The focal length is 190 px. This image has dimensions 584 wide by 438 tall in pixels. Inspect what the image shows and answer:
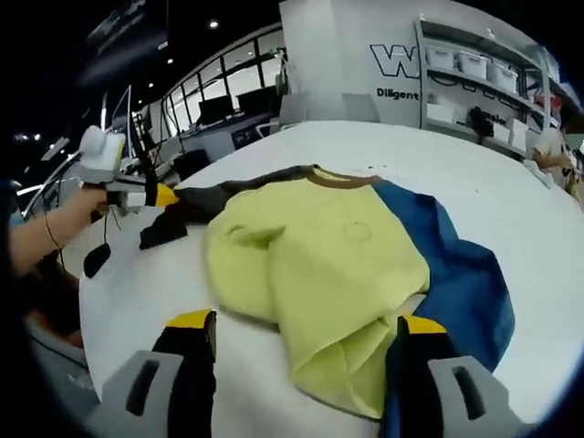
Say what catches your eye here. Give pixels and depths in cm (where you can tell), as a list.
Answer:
- counter [474,182]
- garment [318,265]: 13.8 cm
- yellow hem [342,380]: 9.9 cm

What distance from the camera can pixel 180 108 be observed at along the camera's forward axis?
390.5 centimetres

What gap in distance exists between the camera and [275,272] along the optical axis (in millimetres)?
143

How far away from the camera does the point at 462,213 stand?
8.31 inches

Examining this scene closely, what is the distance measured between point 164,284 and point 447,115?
6.911 ft

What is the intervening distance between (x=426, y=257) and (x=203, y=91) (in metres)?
5.230

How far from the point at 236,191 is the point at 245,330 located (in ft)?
0.797

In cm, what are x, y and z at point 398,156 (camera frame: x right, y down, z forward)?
(22.7, -17.1, 39.4)

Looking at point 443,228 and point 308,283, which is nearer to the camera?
point 308,283

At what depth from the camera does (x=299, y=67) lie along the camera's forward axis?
1.759 meters

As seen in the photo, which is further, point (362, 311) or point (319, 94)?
point (319, 94)

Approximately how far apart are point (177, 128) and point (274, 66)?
383.8 cm

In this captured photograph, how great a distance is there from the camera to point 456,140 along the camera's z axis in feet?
1.778

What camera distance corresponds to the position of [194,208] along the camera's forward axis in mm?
277

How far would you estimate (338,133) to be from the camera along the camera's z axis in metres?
0.621

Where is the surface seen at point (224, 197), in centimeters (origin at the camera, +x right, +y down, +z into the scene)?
(-12.9, -5.2, 30.1)

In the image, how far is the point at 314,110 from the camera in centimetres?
212.6

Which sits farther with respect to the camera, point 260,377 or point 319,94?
point 319,94
